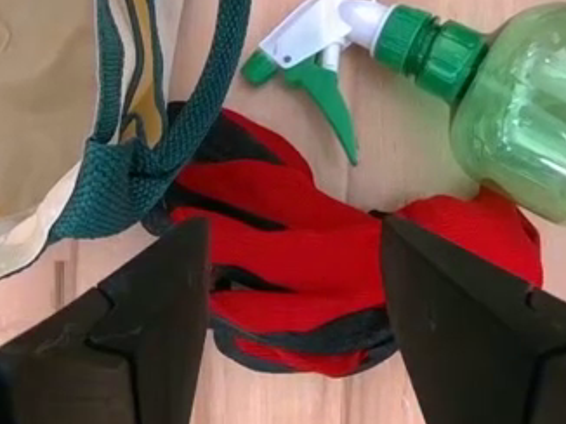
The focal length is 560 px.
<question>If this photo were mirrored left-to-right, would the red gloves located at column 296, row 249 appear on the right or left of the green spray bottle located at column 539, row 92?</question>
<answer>right</answer>
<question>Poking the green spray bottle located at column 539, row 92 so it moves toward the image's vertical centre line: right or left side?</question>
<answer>right</answer>
